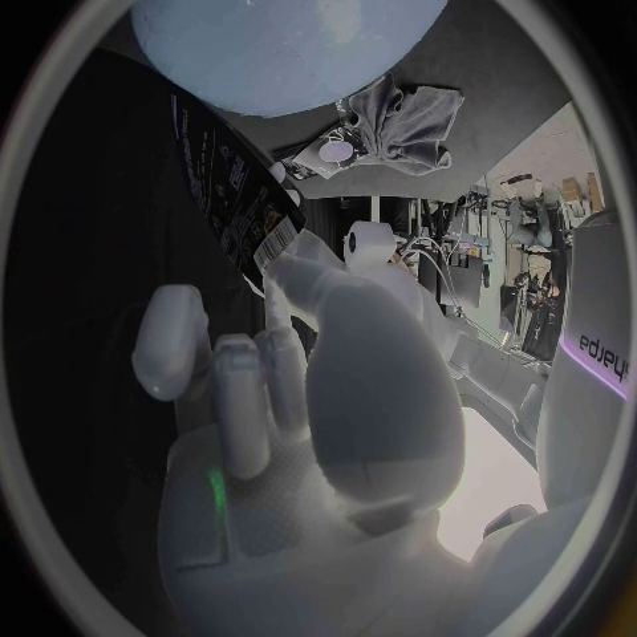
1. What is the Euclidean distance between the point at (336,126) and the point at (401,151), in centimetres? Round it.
16
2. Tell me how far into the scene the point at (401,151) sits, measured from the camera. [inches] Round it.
12
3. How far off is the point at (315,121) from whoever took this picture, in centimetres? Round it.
28
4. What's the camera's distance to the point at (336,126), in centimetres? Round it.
28
